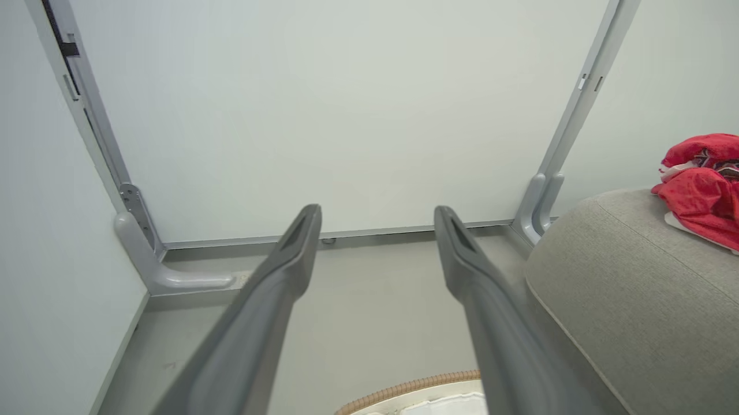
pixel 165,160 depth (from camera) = 52.3 centimetres
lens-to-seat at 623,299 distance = 39.8 centimetres
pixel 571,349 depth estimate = 48.2 centimetres
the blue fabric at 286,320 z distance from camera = No blue fabric in view
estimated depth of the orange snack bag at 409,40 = Orange snack bag not visible
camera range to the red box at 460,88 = No red box in view
